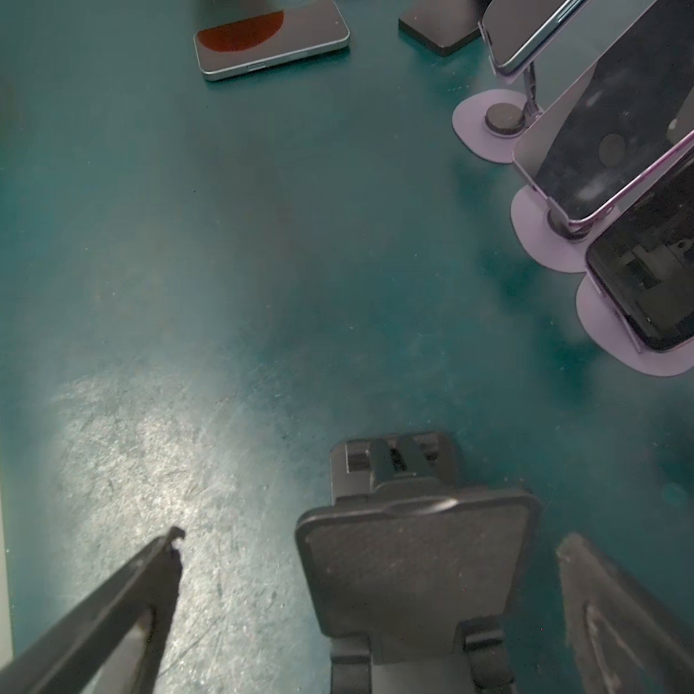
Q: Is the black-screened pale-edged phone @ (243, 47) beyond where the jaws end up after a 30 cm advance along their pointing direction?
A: yes
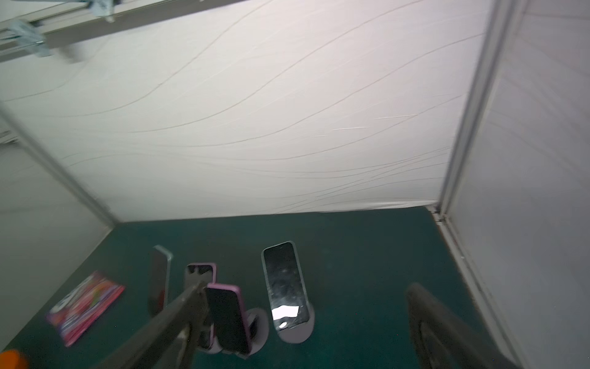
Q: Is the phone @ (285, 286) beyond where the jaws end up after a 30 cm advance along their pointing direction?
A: no
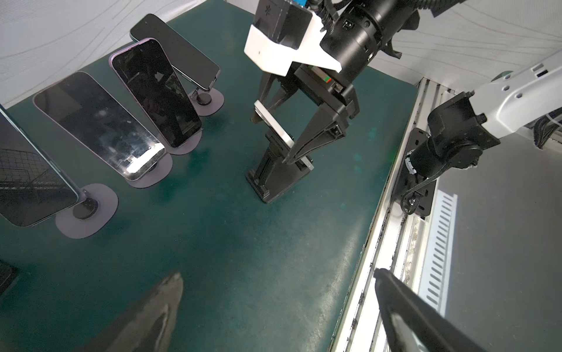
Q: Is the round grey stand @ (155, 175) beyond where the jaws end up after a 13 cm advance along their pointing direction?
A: yes
